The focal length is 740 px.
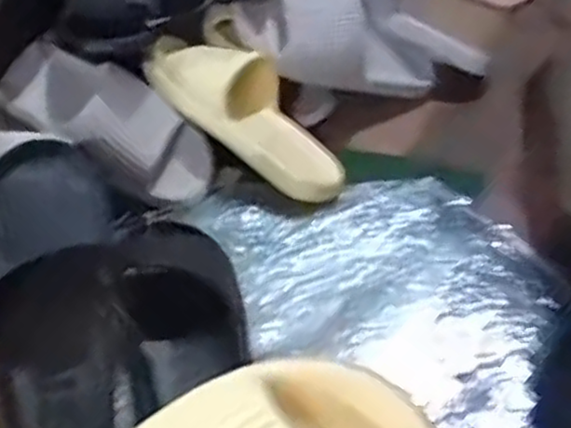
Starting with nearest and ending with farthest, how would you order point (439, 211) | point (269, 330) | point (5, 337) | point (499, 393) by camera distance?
point (5, 337) < point (499, 393) < point (269, 330) < point (439, 211)

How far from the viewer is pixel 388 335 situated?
60.4 centimetres

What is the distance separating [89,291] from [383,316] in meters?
0.24

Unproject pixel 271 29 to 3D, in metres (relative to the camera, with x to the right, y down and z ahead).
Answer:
(-0.018, -0.202, 0.828)

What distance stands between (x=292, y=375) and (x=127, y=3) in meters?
0.50

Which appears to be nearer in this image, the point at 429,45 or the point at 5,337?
the point at 5,337

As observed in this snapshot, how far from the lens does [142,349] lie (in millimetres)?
557

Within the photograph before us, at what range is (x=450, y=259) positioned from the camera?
67.0 cm

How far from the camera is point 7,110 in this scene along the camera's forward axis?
725 mm

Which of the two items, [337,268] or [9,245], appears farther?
[337,268]

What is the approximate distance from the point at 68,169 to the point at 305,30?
1.212 ft

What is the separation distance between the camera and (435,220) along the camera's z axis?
709mm

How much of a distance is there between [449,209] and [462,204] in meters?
0.02

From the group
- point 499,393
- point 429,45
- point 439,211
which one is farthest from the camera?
point 429,45

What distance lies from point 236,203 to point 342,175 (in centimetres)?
11.1

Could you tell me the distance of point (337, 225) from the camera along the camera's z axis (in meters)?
0.72

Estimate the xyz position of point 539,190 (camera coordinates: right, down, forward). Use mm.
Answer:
(256, -23, 810)

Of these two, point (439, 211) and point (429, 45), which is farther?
point (429, 45)

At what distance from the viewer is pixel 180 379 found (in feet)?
1.83

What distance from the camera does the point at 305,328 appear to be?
614mm

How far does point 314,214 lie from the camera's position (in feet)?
2.41

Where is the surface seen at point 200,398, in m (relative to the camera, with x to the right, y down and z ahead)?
(-0.038, 0.082, 0.325)

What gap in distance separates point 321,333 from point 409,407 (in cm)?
28.5
